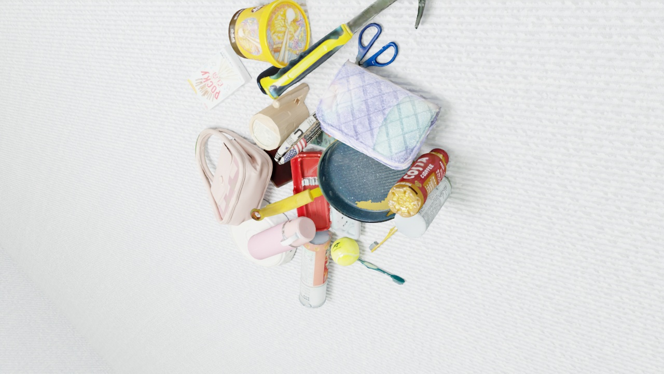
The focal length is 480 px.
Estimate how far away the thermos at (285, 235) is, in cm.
109.0
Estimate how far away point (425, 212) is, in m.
0.830
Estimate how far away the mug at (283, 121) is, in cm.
96.2
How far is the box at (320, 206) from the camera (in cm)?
104.1
